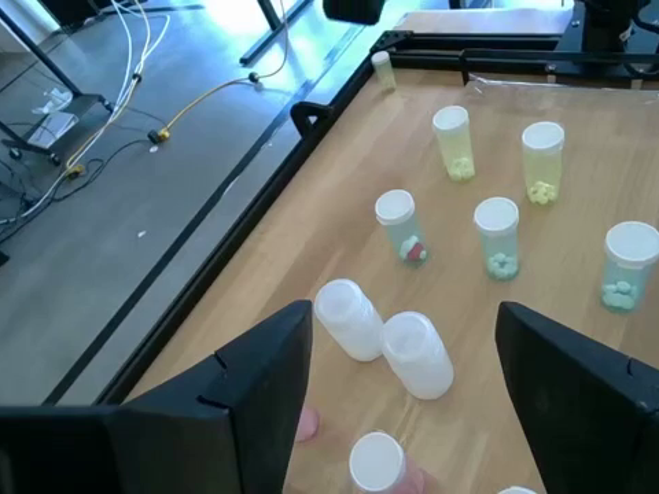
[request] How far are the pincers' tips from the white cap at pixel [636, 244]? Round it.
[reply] 18 centimeters
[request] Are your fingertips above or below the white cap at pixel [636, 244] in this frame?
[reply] below
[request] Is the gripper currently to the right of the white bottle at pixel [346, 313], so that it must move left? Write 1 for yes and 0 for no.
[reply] 1
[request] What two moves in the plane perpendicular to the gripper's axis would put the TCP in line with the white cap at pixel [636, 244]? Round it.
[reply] right by 13 centimeters, down by 2 centimeters
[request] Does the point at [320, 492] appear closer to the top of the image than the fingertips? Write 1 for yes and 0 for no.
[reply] 0
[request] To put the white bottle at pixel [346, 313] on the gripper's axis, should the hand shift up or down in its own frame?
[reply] down
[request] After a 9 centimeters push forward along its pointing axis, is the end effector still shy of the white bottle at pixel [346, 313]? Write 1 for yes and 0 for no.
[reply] 1
